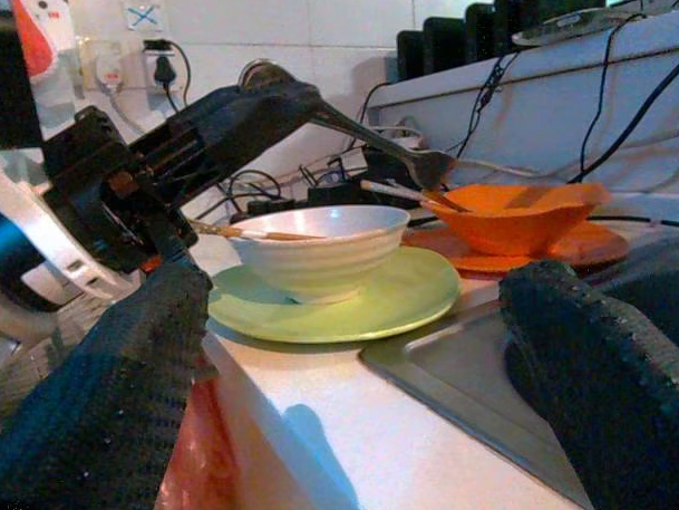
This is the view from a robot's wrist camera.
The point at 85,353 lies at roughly 0.07 m from the camera.
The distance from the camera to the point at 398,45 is 0.92 m.
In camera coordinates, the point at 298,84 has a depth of 0.19 m.
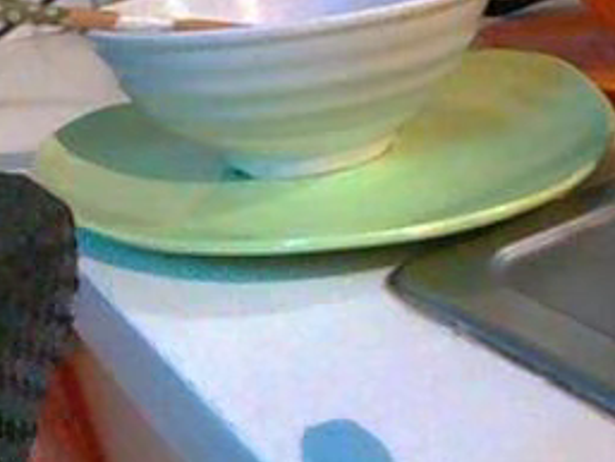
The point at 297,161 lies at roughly 0.34 m from the camera.
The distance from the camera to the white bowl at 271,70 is 0.31 m.
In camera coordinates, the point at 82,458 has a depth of 0.49 m.
